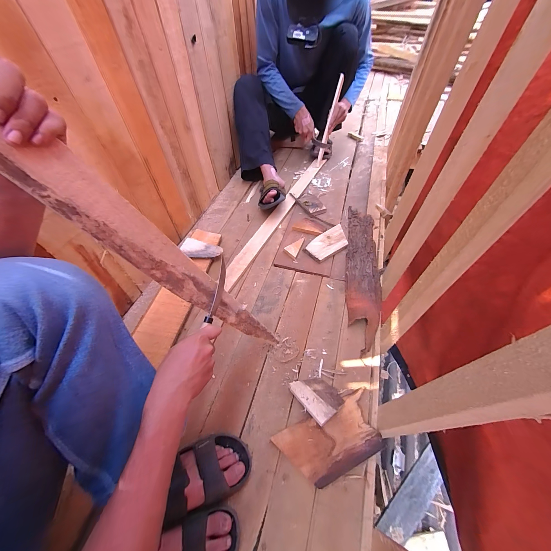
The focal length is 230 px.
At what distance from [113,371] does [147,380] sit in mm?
59

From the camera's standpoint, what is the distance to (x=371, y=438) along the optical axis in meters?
0.49

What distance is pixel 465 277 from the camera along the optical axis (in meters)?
0.78

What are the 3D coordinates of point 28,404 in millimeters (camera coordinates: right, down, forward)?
(-276, 144, 260)

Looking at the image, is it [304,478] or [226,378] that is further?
[226,378]

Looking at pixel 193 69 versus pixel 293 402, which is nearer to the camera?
pixel 293 402

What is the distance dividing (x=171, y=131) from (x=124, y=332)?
667 mm

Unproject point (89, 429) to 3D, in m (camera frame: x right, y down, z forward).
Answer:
(-0.241, 0.200, 0.302)

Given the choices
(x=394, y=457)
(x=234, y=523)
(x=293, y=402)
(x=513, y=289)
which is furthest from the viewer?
(x=394, y=457)

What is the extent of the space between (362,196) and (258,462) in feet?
3.31

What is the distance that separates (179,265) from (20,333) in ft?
0.61

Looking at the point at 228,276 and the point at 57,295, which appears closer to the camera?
the point at 57,295

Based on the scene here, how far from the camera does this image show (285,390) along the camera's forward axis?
569 millimetres

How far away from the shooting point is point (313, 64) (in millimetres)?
1062

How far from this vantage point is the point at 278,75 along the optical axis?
1040mm

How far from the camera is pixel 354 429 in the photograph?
50.4 cm

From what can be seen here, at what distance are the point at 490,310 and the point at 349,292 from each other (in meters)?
0.42

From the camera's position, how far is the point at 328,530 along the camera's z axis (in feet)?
1.40

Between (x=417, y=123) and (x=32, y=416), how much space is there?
113.1 cm

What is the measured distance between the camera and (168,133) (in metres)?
0.71

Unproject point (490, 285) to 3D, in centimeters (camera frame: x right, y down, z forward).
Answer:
(64.6, 3.1, 70.2)

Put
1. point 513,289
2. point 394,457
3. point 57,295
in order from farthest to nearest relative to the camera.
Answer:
point 394,457 > point 513,289 > point 57,295

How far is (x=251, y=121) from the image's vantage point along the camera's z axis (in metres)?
1.06
